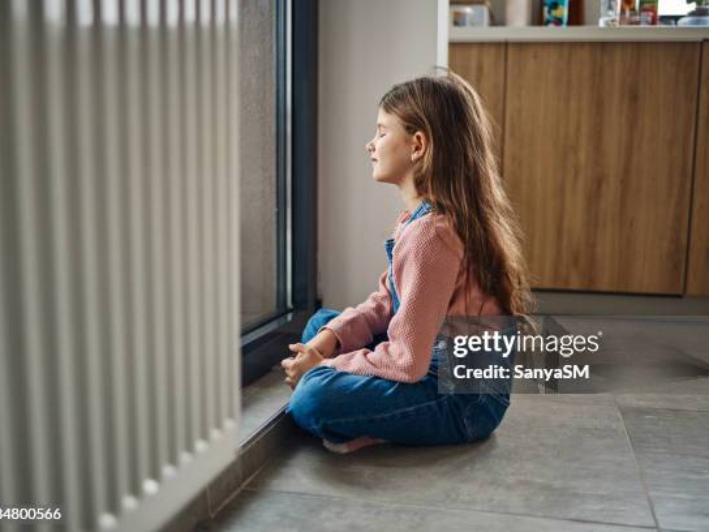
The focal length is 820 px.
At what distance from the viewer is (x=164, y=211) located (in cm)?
80

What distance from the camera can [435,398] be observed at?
4.13 feet

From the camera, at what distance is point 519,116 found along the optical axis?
2.41 m

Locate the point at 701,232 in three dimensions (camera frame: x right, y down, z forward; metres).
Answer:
(1.01, -0.10, 2.36)

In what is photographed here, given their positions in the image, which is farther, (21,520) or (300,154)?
(300,154)

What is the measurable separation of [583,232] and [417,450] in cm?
134

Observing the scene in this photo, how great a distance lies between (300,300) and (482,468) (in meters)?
0.71

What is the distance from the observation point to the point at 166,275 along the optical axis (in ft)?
2.68

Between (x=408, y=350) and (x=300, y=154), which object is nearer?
(x=408, y=350)

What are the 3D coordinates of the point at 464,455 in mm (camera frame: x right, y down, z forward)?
(169, 291, 1255)

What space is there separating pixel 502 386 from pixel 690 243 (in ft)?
4.26

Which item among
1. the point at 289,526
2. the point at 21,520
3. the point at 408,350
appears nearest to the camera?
the point at 21,520

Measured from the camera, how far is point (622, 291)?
242cm

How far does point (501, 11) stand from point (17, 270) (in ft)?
8.61

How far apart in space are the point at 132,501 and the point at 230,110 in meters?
0.45

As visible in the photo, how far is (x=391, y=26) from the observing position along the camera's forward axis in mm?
1789

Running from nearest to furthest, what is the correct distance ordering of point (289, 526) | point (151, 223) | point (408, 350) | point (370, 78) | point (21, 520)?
point (21, 520)
point (151, 223)
point (289, 526)
point (408, 350)
point (370, 78)

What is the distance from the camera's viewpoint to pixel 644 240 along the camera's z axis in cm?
239

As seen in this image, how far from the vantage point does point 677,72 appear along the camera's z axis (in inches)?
91.1

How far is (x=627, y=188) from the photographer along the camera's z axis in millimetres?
2377

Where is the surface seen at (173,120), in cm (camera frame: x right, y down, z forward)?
(-18, -14, 81)

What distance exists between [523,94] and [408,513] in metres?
1.64
